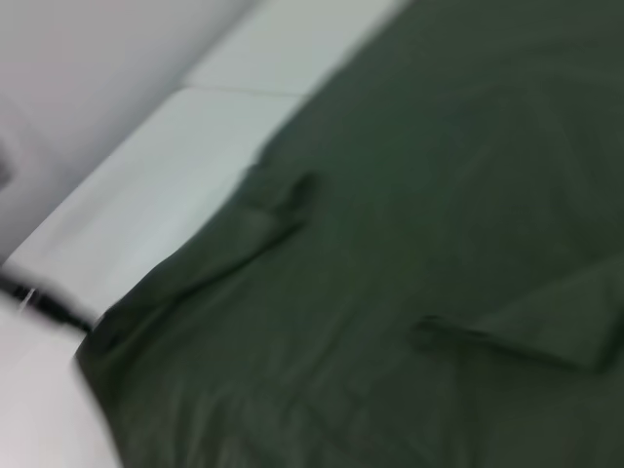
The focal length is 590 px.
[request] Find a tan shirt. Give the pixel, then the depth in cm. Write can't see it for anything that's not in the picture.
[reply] can't see it
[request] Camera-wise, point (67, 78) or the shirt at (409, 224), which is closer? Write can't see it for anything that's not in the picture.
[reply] The shirt at (409, 224) is nearer.
